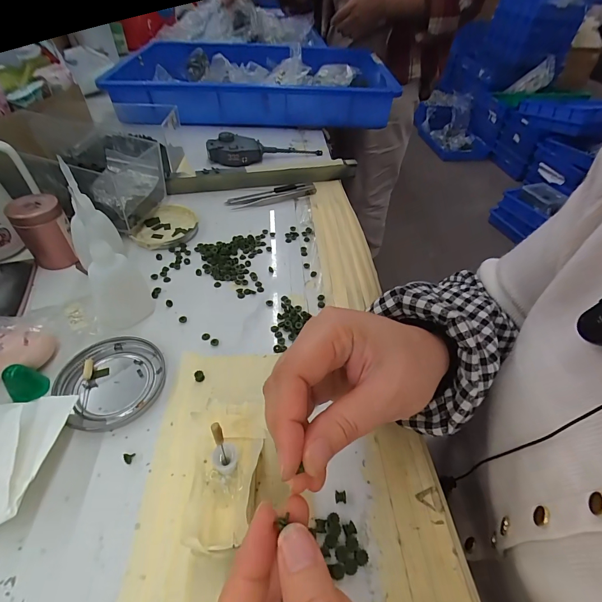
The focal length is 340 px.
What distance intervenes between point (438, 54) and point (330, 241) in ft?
2.856

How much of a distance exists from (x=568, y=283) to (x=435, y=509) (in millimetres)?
167

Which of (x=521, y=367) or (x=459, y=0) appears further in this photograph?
(x=459, y=0)

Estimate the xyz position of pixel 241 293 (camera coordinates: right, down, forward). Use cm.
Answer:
(-6.1, -0.8, 34.5)

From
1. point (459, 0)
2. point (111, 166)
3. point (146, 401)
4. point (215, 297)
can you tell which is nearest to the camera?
point (146, 401)

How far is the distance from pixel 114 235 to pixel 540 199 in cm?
203.0

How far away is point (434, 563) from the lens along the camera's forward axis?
0.201 m

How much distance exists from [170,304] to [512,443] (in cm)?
30.0

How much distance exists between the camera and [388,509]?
219mm

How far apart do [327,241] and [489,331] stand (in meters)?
0.223

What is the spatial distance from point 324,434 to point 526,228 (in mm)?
1948

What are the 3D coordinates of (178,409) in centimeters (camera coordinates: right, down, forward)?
(-9.4, 8.3, 25.7)

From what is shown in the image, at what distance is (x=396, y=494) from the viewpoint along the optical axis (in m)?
0.225

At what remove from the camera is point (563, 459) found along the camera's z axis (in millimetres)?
184

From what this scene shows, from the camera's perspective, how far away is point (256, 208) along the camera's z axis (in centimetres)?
46.4

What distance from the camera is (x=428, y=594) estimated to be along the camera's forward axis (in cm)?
19.1

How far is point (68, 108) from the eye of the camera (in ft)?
1.695

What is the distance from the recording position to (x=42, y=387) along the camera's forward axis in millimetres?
261

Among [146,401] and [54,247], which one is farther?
[54,247]

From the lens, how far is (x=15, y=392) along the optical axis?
0.249 metres

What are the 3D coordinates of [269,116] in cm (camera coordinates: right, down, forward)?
(-6.1, -35.7, 65.0)

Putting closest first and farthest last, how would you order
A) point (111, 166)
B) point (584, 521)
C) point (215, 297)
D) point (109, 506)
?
1. point (584, 521)
2. point (109, 506)
3. point (215, 297)
4. point (111, 166)

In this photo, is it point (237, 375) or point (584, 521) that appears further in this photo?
point (237, 375)
